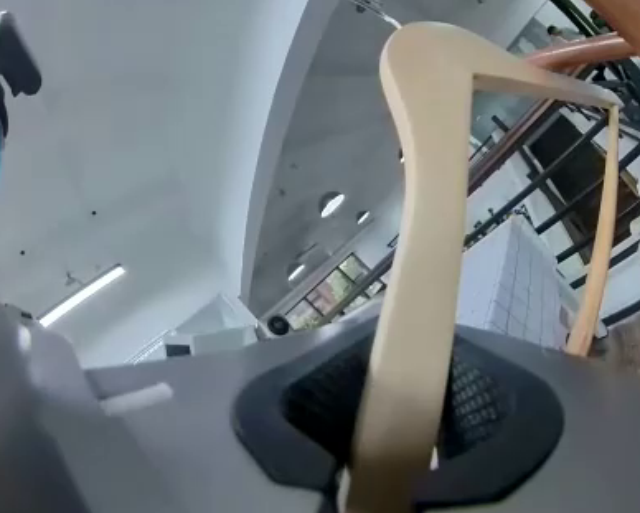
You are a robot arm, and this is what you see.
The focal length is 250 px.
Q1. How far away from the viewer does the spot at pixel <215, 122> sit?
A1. 6.4 feet

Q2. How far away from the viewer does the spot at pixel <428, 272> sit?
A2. 0.3 feet

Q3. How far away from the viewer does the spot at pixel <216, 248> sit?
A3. 12.2 feet

